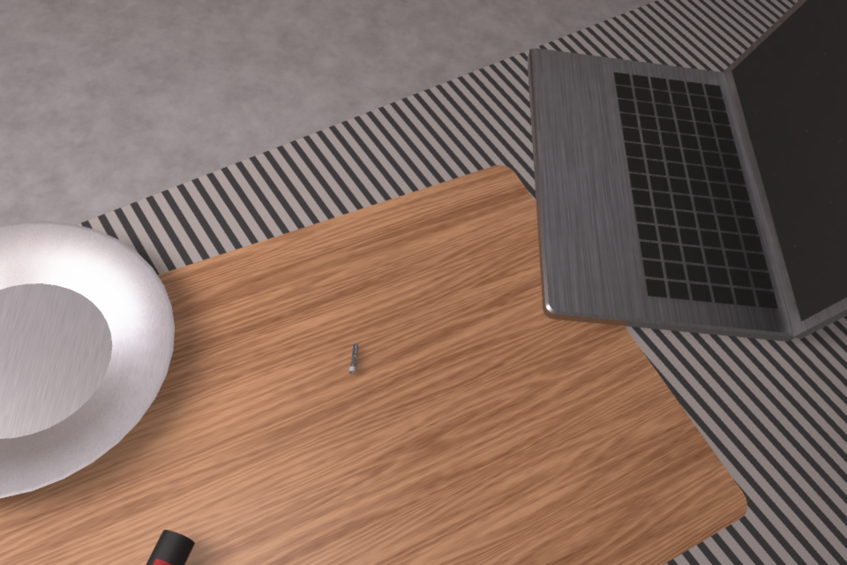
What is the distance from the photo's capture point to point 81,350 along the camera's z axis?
52.3 cm

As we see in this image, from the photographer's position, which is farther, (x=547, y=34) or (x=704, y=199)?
(x=547, y=34)

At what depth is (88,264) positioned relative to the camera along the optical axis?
1.809ft

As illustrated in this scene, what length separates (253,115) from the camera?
1.69m

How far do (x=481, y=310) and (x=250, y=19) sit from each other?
151.6cm

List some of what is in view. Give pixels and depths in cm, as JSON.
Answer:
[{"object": "laptop", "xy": [697, 184], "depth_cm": 67.5}]

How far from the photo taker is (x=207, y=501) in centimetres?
48.3

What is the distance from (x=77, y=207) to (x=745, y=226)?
1294 millimetres

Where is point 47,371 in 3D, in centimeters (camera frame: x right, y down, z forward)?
(-25.9, 6.1, 51.2)

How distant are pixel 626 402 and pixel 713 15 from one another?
20.10 inches

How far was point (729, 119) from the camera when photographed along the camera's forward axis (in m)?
0.73

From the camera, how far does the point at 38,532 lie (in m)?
0.46

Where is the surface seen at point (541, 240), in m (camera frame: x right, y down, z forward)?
(0.099, -0.035, 0.621)

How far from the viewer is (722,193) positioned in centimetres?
67.3

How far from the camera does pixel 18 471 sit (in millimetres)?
463

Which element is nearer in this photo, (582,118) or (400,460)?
(400,460)

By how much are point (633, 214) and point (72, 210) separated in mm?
1225

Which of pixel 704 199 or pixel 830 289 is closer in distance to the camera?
pixel 830 289
